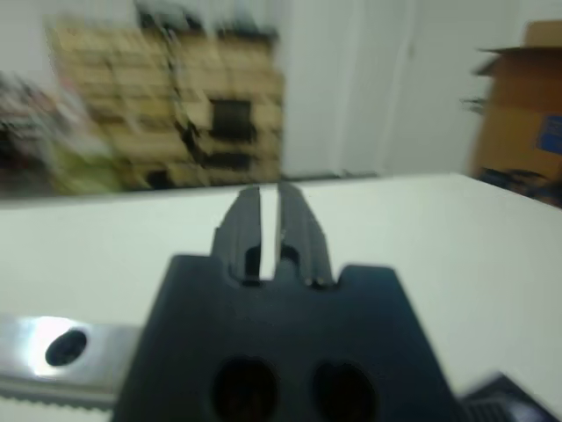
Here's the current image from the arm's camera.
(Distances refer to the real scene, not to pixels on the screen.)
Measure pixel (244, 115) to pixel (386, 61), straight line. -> About 1.43 m apart.
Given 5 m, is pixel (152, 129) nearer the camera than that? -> yes
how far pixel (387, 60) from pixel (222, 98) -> It's about 1.58 m.
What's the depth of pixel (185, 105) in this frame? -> Roughly 2.40 m from the viewpoint.
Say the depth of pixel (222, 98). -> Around 2.29 m.
